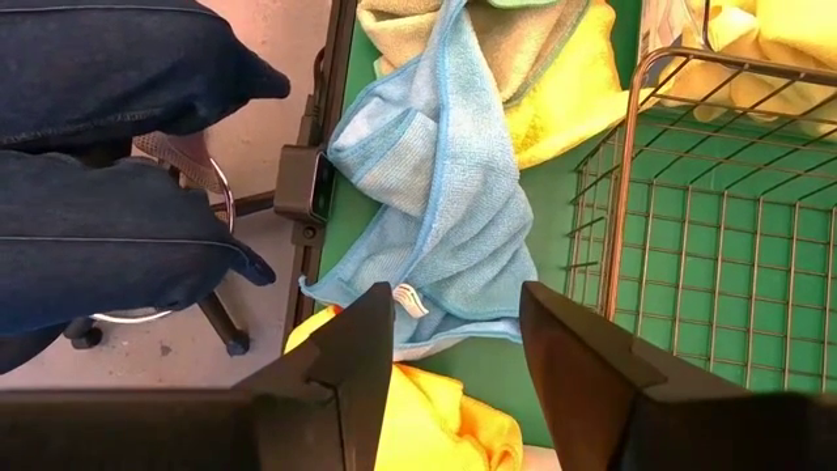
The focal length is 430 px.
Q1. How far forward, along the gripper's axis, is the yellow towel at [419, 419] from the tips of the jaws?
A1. Still 11.1 cm.

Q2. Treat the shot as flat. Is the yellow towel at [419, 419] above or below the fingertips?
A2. The yellow towel at [419, 419] appears below the fingertips in the shot.

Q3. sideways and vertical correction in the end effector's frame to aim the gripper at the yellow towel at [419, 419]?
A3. Go 0.9 cm to the left and 14.5 cm down.

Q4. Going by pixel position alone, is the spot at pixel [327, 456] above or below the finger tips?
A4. The spot at pixel [327, 456] appears below the finger tips in the picture.

